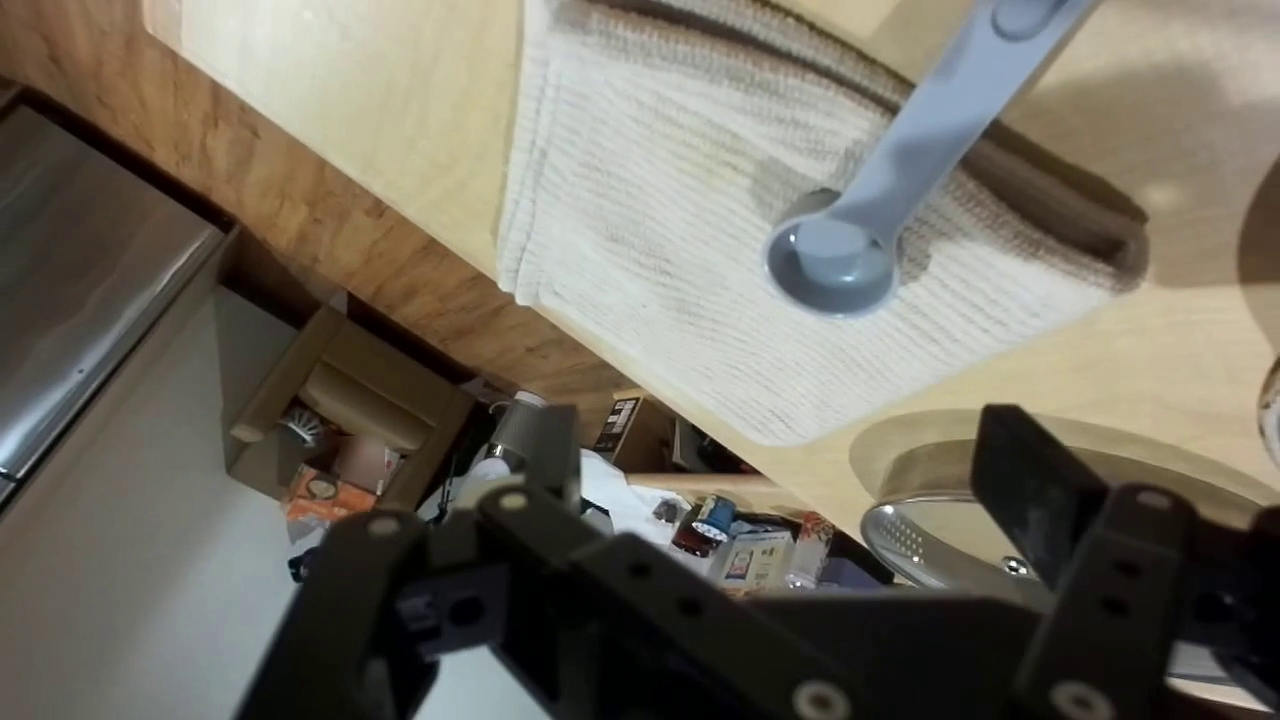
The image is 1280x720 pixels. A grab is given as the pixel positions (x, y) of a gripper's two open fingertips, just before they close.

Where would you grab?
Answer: [[775, 180], [936, 278]]

